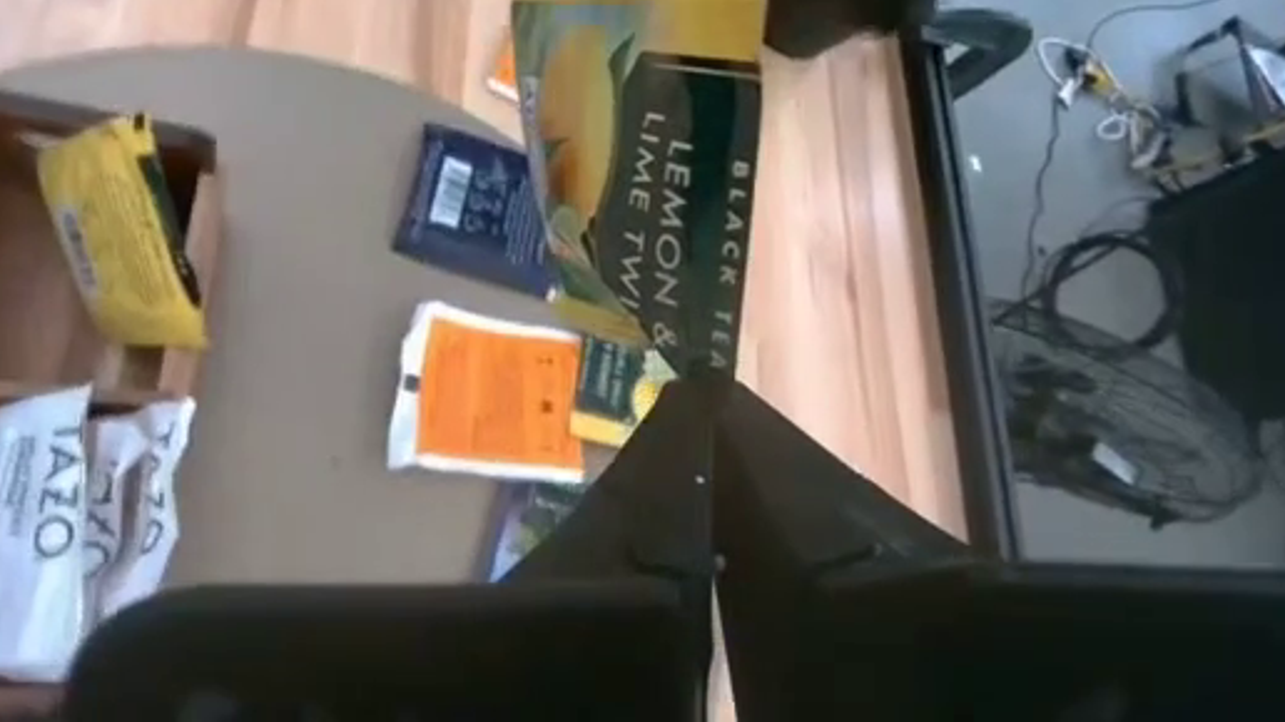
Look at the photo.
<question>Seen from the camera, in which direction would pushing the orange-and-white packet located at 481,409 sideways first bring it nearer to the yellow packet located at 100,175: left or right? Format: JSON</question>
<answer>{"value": "left"}</answer>
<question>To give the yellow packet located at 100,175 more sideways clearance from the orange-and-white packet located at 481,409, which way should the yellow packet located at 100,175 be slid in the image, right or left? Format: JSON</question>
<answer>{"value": "left"}</answer>
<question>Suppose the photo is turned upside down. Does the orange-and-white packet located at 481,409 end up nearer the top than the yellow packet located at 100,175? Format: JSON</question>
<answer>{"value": "yes"}</answer>
